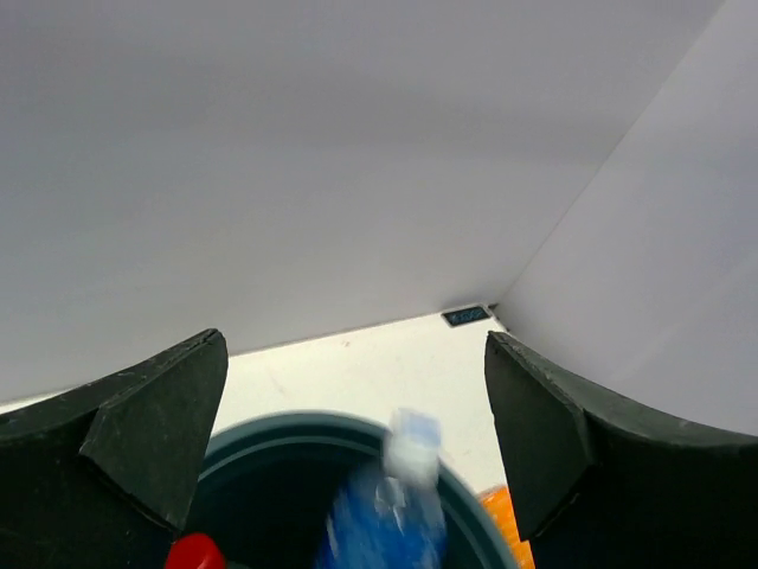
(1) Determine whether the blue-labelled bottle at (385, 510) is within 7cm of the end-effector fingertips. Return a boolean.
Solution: False
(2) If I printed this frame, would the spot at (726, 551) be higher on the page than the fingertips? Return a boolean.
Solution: False
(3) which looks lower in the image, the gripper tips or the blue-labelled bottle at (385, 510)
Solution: The blue-labelled bottle at (385, 510)
